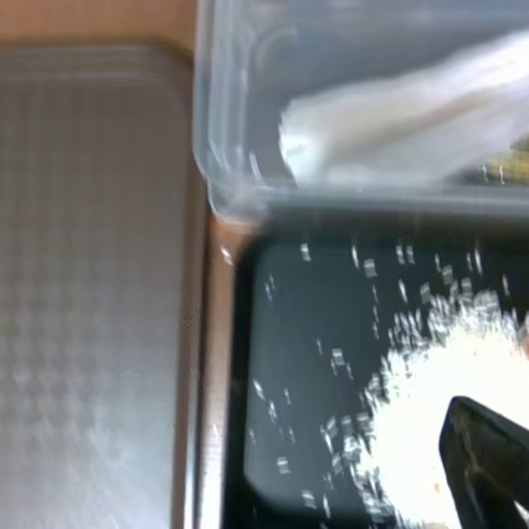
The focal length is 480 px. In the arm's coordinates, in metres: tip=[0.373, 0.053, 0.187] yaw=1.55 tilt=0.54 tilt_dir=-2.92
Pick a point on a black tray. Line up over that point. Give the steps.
Black tray: at (303, 301)
Where the gripper would land: (247, 351)
Gap right in the picture ≈ 0.032 m
Gap up in the picture ≈ 0.030 m
Picture right, in the arm's axes = (cos(yaw), sin(yaw)) = (cos(1.55), sin(1.55)) = (0.021, 1.000)
Picture up, in the arm's axes = (-sin(yaw), cos(yaw)) = (-1.000, 0.021)
Move = gap right × picture right + gap up × picture up = 0.032 × (0.021, 1.000) + 0.030 × (-1.000, 0.021) = (-0.029, 0.033) m
Goal = tip + move = (0.373, 0.053) + (-0.029, 0.033) = (0.344, 0.086) m
Length of the move = √((-0.029)² + 0.033²) = 0.044 m
Lined up to begin with (within 0.02 m)? 0.044 ≥ 0.02, so no
